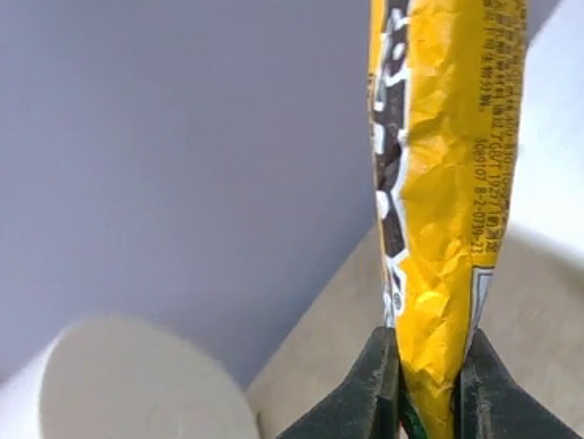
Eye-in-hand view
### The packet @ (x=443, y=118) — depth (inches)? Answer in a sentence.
The camera sees the packet @ (x=443, y=118) at a depth of 4.0 inches.

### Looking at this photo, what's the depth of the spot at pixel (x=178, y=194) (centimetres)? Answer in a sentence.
Looking through the camera, the spot at pixel (x=178, y=194) is about 75.2 centimetres away.

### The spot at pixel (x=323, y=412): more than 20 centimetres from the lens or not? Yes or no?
no

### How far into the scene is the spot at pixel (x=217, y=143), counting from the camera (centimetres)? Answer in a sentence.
The spot at pixel (x=217, y=143) has a depth from the camera of 75.0 centimetres.

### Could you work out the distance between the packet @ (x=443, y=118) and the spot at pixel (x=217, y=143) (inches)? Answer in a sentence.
The distance from the packet @ (x=443, y=118) to the spot at pixel (x=217, y=143) is 25.9 inches.

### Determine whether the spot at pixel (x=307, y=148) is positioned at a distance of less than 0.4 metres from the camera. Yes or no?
no

